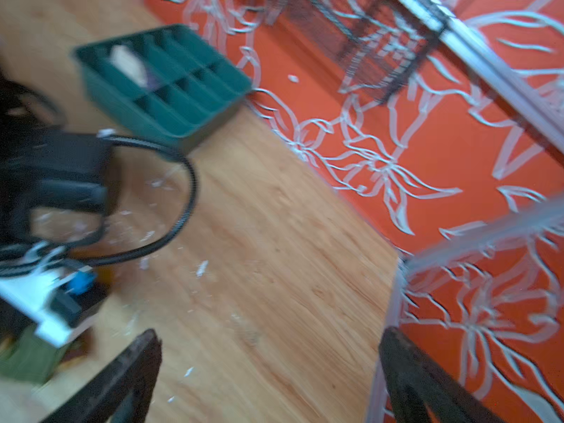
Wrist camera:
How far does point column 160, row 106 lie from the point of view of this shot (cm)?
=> Point column 160, row 106 is at a depth of 43.6 cm.
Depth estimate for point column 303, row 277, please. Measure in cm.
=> The depth of point column 303, row 277 is 49.5 cm.
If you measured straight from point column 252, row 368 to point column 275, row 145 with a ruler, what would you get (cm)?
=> distance from point column 252, row 368 to point column 275, row 145 is roughly 48.5 cm
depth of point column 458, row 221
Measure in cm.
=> From the lens, point column 458, row 221 is about 60.2 cm away.
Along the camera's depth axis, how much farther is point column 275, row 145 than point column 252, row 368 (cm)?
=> Point column 275, row 145 sits deeper in the scene than point column 252, row 368, by 27.7 cm.
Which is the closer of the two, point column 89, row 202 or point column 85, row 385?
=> Looking at point column 89, row 202 and point column 85, row 385, what sits nearer the lens is point column 85, row 385.
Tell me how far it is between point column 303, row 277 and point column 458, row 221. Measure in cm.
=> Straight-line distance, point column 303, row 277 to point column 458, row 221: 41.4 cm.
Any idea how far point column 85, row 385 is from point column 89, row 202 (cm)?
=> The direct distance between point column 85, row 385 and point column 89, row 202 works out to 19.6 cm.
